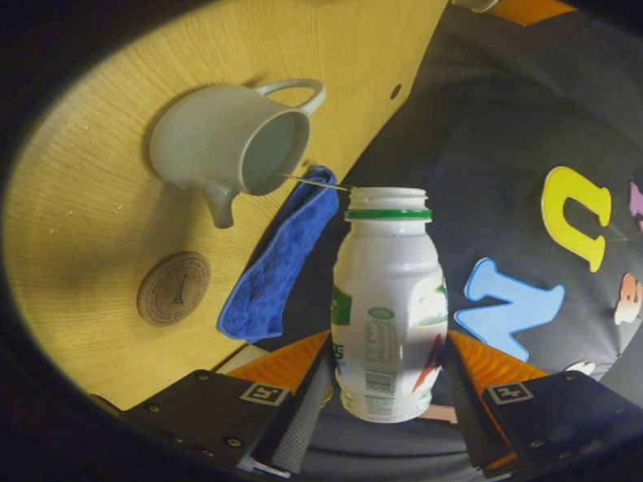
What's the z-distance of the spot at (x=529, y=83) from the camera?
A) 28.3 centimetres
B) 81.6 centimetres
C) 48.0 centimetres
C
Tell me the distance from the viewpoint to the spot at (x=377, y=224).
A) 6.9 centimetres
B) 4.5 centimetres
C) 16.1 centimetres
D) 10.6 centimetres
D
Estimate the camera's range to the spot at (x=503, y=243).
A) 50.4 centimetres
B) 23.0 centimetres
A
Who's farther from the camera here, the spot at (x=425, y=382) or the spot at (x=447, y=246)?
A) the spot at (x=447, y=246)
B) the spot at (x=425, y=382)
A
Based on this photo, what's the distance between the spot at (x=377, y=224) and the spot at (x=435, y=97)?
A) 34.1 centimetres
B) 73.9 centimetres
B
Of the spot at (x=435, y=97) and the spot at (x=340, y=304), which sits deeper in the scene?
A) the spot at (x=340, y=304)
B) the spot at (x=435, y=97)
B
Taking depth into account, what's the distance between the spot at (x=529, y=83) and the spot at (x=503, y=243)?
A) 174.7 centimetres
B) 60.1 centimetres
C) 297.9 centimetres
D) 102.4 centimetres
B
